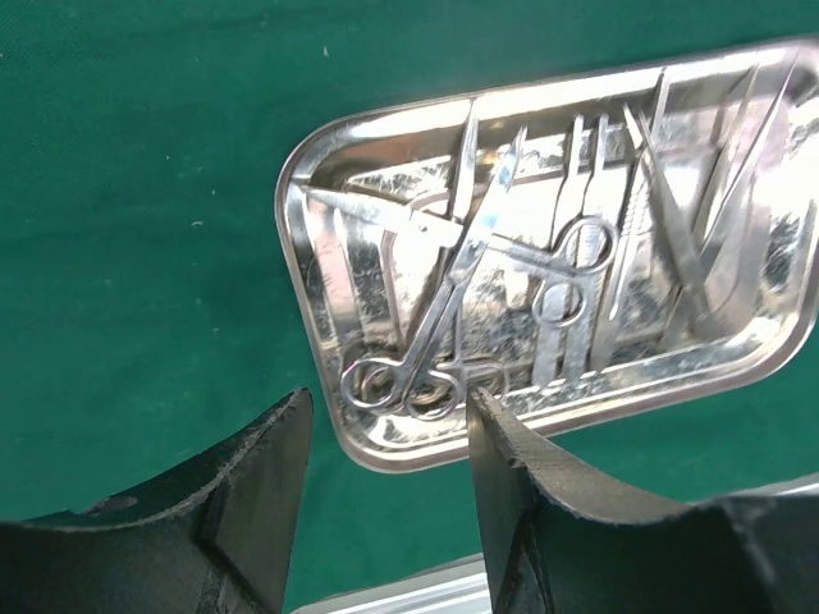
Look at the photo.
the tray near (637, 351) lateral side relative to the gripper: right
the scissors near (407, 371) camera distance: 9in
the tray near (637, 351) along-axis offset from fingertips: 3in
